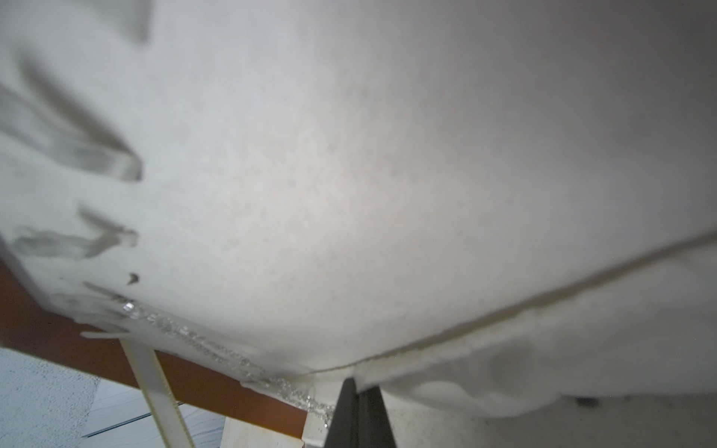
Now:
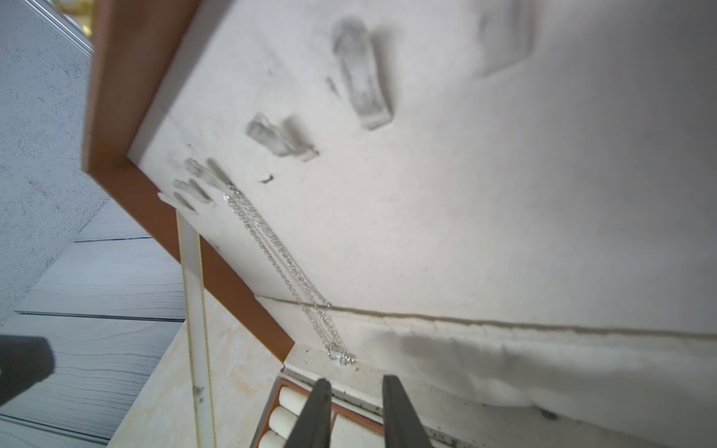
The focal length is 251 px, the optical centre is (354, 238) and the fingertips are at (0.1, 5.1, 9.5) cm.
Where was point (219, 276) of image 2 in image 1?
[193, 382]
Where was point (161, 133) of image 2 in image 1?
[35, 278]
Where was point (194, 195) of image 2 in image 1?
[113, 318]
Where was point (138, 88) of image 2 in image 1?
out of view
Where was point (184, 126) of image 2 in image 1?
[38, 263]
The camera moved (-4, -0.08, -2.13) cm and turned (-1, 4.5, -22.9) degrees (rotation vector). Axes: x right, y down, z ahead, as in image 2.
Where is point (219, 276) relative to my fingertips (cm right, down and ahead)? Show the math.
In image 1: (193, 382)
Lens distortion: small
Without the rotation = (193, 382) rotated by (1, -4.5, 22.9) degrees = (119, 304)
Shift in x = 119 - 219 = -100 px
Pixels from centre = 119 - 354 = -235 px
Depth = (focal length * move right - pixels from centre * move ahead) / shift = (251 * (-4) - (-235) * (-2.13)) / (-100) = (-1004 - 500.55) / (-100) = -1504.55 / (-100) = 15.0 cm
Right of the camera ~ -8.1 cm
Down from the camera ~ 2.1 cm
From the fingertips = (right, down, depth) - fingertips = (-8.1, 2.1, 15.0) - (0.1, 5.1, 9.5) = (-8.2, -3.0, 5.5) cm
Is that point where the fingertips would close? no
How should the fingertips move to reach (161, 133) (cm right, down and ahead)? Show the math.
In image 1: (35, 278)
Lens distortion: small
Without the rotation = (35, 278) rotated by (1, -4.5, 22.9) degrees = (-11, 132)
Shift in x = -11 - 161 = -172 px
Pixels from centre = -11 - 354 = -365 px
Depth = (focal length * move right - pixels from centre * move ahead) / shift = (251 * (-4) - (-365) * (-2.13)) / (-172) = (-1004 - 777.45) / (-172) = -1781.45 / (-172) = 10.4 cm
Right of the camera ~ -8.1 cm
Down from the camera ~ -4.1 cm
From the fingertips = (right, down, depth) - fingertips = (-8.1, -4.1, 10.4) - (0.1, 5.1, 9.5) = (-8.2, -9.2, 0.9) cm
Is that point where the fingertips would close? no
